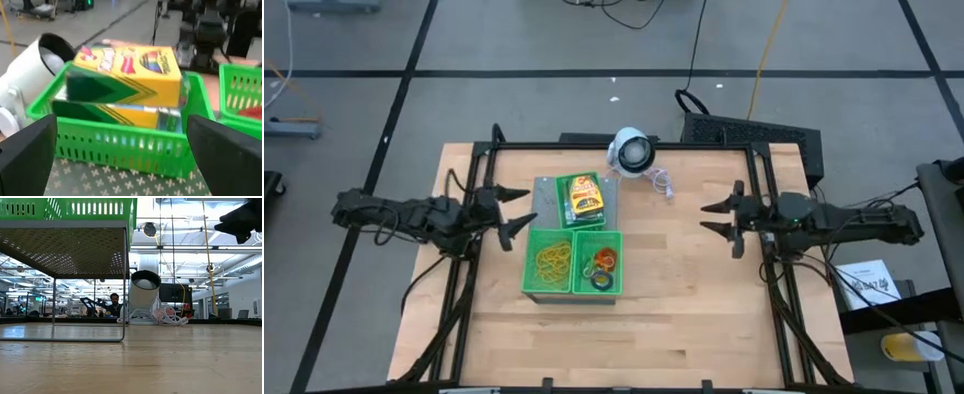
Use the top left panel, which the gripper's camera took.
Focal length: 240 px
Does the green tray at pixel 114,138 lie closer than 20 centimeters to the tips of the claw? yes
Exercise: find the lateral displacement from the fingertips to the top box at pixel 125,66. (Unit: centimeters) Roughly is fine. 1 centimeter right
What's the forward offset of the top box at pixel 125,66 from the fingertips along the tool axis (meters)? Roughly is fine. approximately 0.11 meters
